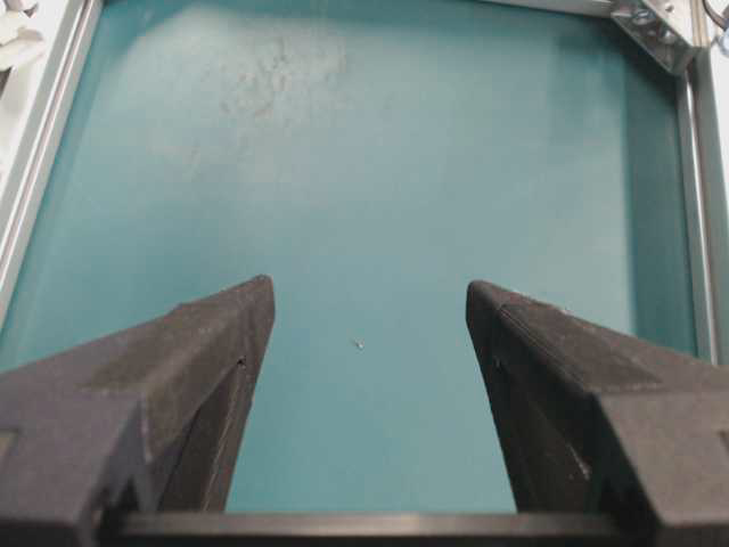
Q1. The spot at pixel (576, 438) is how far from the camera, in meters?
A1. 0.103

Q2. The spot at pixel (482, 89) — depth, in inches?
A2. 11.5

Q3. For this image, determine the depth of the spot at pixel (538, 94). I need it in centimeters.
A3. 29.3

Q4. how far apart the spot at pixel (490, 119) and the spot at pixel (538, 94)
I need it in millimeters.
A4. 25

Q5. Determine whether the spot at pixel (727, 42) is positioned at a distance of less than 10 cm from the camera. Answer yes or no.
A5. No.

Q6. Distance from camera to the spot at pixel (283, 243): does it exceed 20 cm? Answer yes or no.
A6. Yes.

